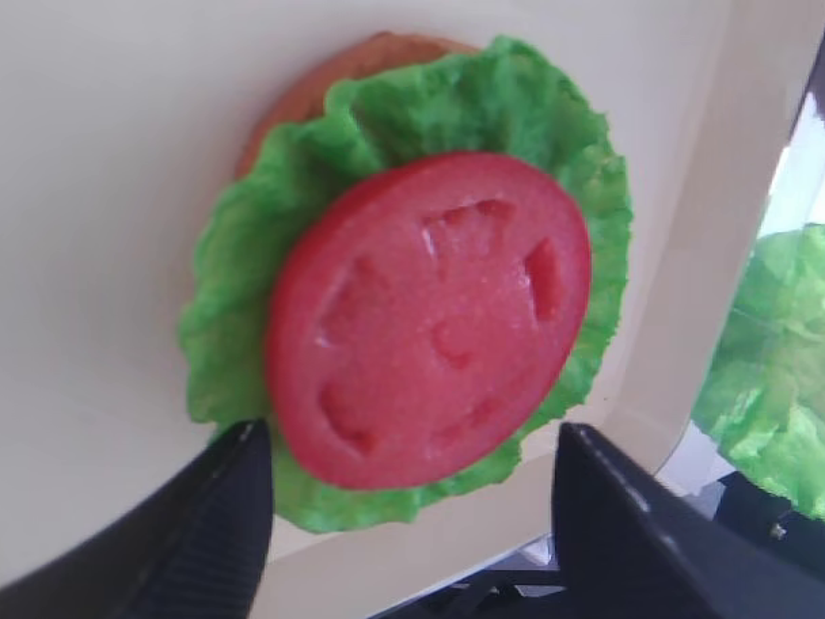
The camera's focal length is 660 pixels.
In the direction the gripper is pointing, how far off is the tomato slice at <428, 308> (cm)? Something like 2.2 cm.
